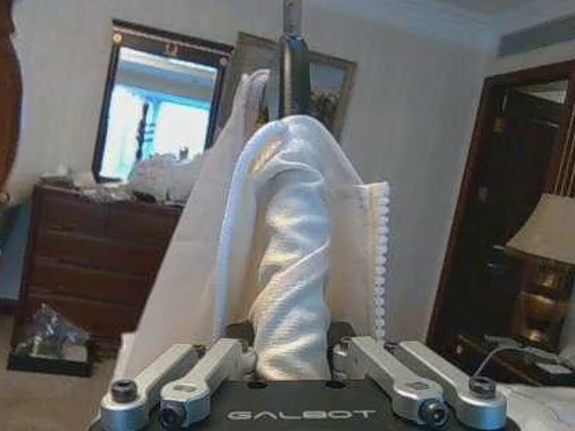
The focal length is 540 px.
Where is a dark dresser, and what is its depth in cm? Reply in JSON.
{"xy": [95, 252], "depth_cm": 292.0}
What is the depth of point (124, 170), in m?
3.327
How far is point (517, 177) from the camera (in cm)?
355.2
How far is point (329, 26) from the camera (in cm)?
353.7
